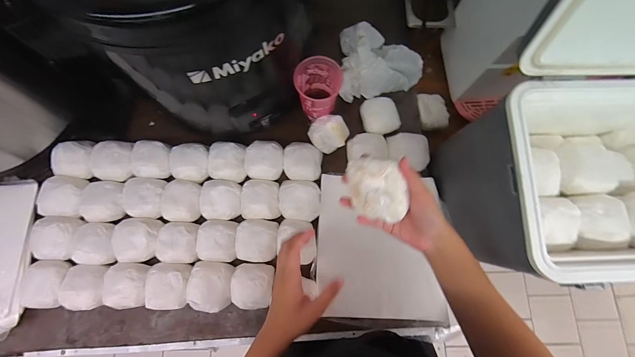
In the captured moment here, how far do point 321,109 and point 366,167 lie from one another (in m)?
0.232

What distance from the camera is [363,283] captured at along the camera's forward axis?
1.812 feet

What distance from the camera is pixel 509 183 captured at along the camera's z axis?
36.3 cm

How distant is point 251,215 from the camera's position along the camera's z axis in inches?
22.11

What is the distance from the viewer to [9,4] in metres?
0.319

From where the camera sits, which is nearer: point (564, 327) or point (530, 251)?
point (530, 251)

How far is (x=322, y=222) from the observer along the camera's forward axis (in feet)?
1.883

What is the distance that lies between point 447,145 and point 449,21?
353 mm

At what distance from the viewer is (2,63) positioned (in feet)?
1.576

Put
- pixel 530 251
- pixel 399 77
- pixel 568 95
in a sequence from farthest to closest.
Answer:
pixel 399 77 → pixel 568 95 → pixel 530 251

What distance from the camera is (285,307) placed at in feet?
1.169

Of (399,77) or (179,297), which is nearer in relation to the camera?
(179,297)

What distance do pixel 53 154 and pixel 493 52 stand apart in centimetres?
89.5

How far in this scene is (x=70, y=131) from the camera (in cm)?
60.7

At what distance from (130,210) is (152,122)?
20.8 centimetres

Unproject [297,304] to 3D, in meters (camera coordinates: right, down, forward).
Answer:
(-0.025, 0.155, 0.353)

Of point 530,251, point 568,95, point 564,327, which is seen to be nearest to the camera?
point 530,251

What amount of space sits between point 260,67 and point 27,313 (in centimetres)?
62.9

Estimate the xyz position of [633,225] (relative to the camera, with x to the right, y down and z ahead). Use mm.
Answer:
(427, 63, 387)

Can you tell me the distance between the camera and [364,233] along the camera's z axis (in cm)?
55.9

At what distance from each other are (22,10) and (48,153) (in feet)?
1.172

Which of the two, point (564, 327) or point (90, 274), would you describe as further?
point (564, 327)

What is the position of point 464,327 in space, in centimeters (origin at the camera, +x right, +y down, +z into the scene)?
(18.2, 18.5, 35.6)
